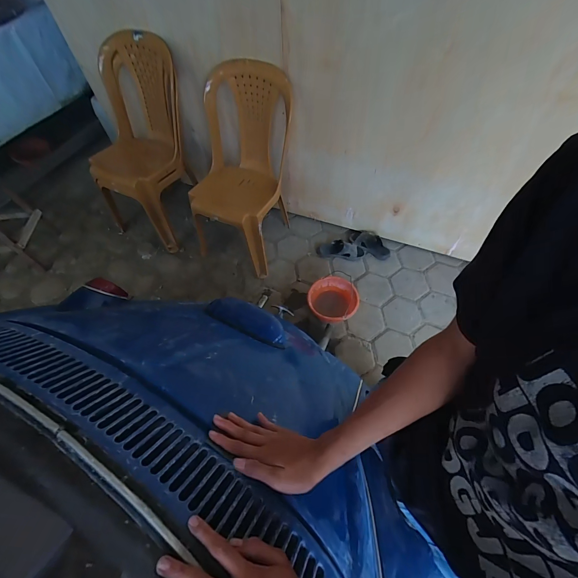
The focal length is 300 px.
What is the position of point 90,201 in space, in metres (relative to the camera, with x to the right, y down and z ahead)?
(-1.225, -0.541, 1.874)

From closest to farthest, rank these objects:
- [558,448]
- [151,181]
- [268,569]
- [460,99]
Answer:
[558,448] < [268,569] < [460,99] < [151,181]

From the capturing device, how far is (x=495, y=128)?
1030 mm

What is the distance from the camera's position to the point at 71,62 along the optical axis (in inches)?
70.20

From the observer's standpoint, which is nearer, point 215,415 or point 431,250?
point 215,415

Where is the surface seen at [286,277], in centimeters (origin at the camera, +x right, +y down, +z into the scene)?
(-1.4, -6.5, 171.8)

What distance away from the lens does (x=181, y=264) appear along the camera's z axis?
1.669 meters

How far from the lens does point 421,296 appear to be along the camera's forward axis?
5.137 feet

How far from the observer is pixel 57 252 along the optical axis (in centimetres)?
181.8

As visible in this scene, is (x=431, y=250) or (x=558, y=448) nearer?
(x=558, y=448)

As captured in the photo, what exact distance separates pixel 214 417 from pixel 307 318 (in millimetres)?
1110

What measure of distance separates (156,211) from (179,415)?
1.358 metres

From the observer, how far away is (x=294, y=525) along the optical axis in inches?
16.24

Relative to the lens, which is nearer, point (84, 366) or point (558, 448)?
point (558, 448)

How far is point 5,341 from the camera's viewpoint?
0.497 m

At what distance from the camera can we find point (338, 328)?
4.878 feet

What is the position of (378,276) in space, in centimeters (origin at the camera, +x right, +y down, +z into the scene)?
(49.2, -7.0, 164.3)

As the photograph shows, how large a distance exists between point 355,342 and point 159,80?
155.0cm

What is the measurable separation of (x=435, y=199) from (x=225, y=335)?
1115 millimetres

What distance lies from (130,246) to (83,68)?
0.991m

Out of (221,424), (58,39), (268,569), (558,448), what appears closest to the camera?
(558,448)

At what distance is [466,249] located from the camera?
158.9 centimetres

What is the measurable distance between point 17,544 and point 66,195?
198.8cm
